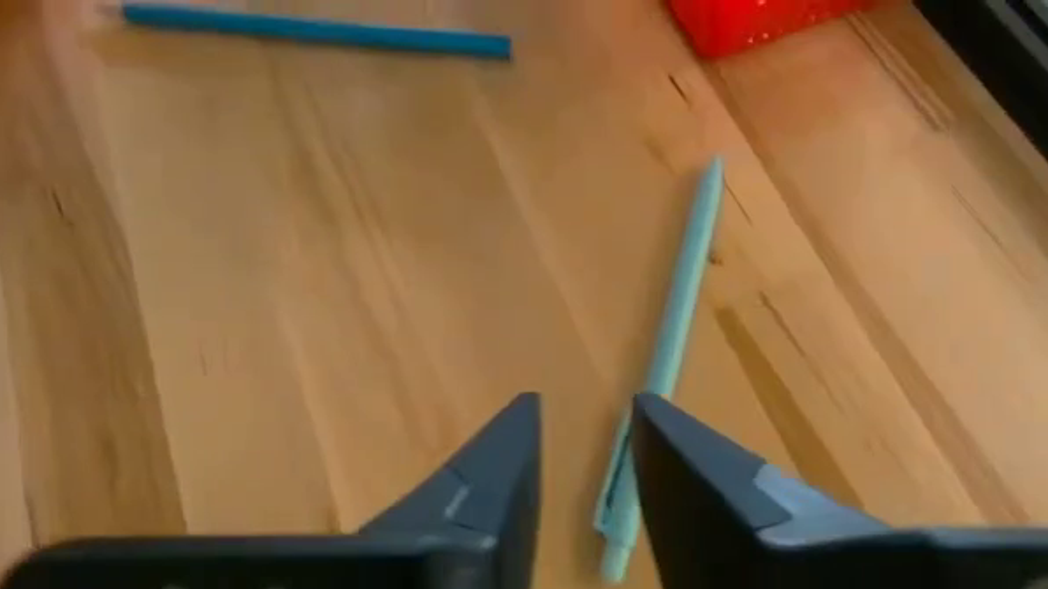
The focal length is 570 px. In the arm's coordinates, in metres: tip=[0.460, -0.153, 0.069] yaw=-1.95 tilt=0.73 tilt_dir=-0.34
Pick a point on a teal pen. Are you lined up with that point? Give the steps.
Teal pen: pixel (670, 359)
Where the gripper would land if lowered straight down: (580, 460)
Offset right in the picture ≈ 0.030 m
Offset up in the picture ≈ 0.031 m
Picture right, in the arm's axes = (cos(yaw), sin(yaw)) = (cos(-1.95), sin(-1.95)) = (-0.370, -0.929)
Picture up, in the arm's axes = (-sin(yaw), cos(yaw)) = (0.929, -0.370)
Move = offset right × picture right + offset up × picture up = 0.030 × (-0.370, -0.929) + 0.031 × (0.929, -0.370) = (0.018, -0.039) m
New position = tip + move = (0.460, -0.153) + (0.018, -0.039) = (0.478, -0.192) m
Distance to move = √(0.018² + (-0.039)²) = 0.043 m
Lined up (within 0.02 m)? 0.043 ≥ 0.02, so no
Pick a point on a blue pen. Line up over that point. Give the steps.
Blue pen: pixel (317, 32)
Where the gripper would land if lowered straight down: (580, 460)
Offset right in the picture ≈ -0.100 m
Offset up in the picture ≈ 0.162 m
Picture right, in the arm's axes = (cos(yaw), sin(yaw)) = (cos(-1.95), sin(-1.95)) = (-0.370, -0.929)
Picture up, in the arm's axes = (-sin(yaw), cos(yaw)) = (0.929, -0.370)
Move = offset right × picture right + offset up × picture up = -0.100 × (-0.370, -0.929) + 0.162 × (0.929, -0.370) = (0.187, 0.033) m
New position = tip + move = (0.460, -0.153) + (0.187, 0.033) = (0.647, -0.120) m
Distance to move = √(0.187² + 0.033²) = 0.190 m
Lined up before moving (within 0.02 m)? 0.190 ≥ 0.02, so no
